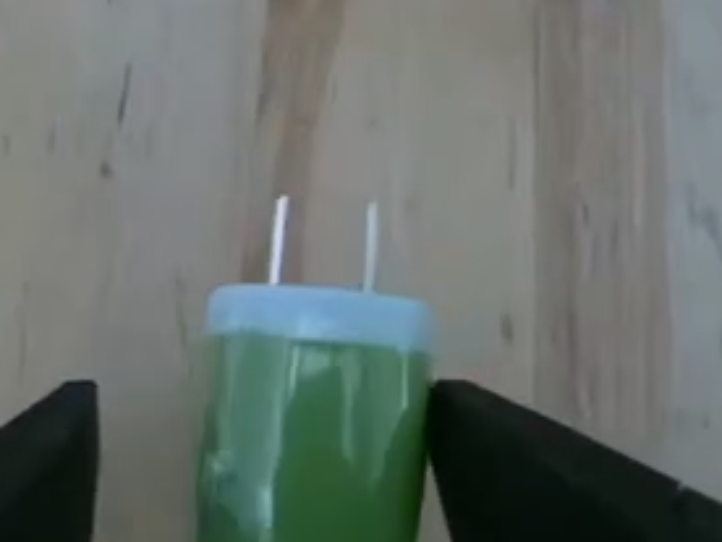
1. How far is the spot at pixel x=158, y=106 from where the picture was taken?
13.5 centimeters
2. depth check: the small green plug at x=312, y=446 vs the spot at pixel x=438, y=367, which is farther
The spot at pixel x=438, y=367
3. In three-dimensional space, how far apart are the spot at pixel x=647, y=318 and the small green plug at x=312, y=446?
6.9 centimeters
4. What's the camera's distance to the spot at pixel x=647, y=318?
14.5 centimeters
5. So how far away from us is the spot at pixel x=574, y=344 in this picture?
14.0 centimeters
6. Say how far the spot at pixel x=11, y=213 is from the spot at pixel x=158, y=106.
3.0 centimeters
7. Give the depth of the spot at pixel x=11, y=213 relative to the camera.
12.4 centimeters
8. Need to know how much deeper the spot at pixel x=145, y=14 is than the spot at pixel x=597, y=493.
5.9 centimeters
